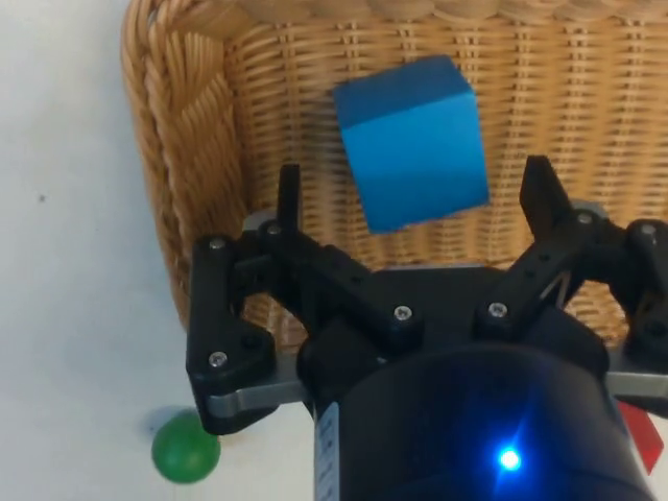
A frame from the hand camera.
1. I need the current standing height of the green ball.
Its top is 41 millimeters up.
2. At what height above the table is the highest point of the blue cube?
It reaches 68 millimeters.
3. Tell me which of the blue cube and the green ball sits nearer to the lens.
The blue cube is the nearer one.
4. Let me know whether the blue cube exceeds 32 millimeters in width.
yes
